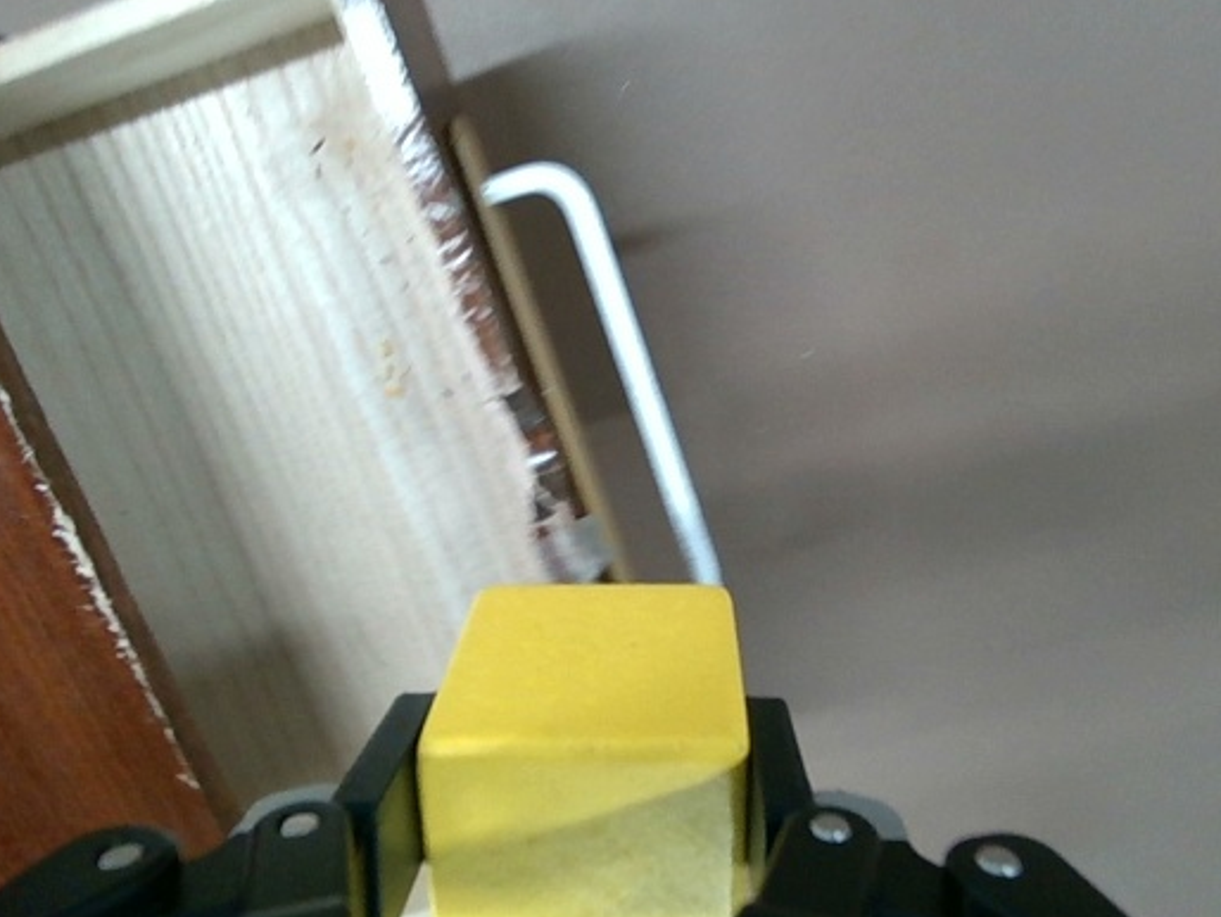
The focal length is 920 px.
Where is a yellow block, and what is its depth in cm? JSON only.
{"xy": [585, 756], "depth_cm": 13.0}
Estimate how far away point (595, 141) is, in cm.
42.9
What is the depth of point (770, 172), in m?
0.429
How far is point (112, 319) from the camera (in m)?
0.336
